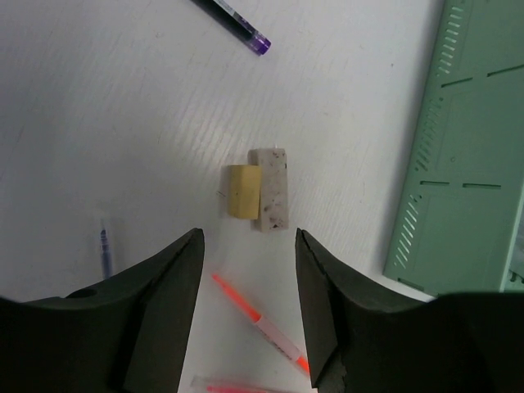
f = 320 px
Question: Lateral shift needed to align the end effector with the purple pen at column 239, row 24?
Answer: 0.8 centimetres left.

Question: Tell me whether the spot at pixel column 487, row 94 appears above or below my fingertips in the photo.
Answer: Above.

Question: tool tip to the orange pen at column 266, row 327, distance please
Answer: About 10.5 centimetres.

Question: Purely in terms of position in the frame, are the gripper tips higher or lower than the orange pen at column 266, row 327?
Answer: Higher.

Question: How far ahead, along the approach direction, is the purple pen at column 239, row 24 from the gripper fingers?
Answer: About 12.4 centimetres.

